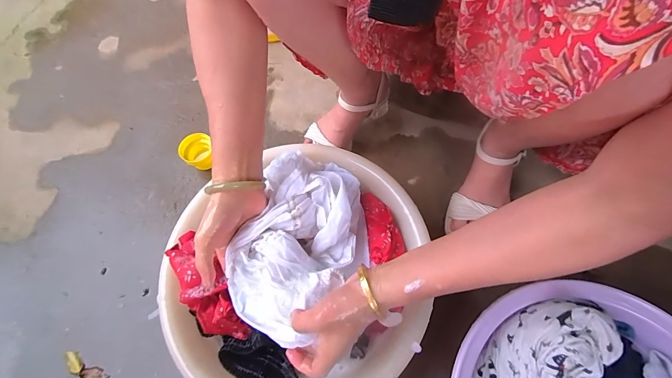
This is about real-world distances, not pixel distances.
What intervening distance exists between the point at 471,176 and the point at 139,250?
0.563m

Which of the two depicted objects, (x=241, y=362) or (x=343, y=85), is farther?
(x=343, y=85)

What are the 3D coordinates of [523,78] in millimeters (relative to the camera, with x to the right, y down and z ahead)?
(113, -67, 186)

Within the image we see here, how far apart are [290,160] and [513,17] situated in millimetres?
279

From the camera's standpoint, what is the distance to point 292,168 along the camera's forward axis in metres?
0.387

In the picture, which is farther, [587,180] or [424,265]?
[424,265]

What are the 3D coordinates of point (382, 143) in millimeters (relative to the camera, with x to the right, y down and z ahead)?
(92, -89, 602)

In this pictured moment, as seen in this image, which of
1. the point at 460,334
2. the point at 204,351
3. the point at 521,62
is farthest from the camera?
the point at 460,334

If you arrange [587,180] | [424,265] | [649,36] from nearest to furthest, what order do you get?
1. [649,36]
2. [587,180]
3. [424,265]

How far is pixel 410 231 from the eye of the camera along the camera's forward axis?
40.3cm

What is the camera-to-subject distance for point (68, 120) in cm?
65.2

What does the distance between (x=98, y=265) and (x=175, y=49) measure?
0.498m

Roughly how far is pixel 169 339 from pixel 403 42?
0.487 meters

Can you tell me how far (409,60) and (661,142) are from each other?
33.0 cm

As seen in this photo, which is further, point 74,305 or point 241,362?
point 74,305

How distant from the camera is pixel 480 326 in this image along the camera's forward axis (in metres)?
0.356

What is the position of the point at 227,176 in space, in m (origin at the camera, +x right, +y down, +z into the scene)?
(-0.119, -0.013, 0.337)

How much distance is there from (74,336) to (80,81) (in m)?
0.556

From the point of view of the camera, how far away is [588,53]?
13.3cm

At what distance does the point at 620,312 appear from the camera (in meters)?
0.379

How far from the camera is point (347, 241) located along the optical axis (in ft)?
1.273

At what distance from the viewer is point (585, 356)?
1.086ft

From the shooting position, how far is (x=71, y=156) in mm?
609
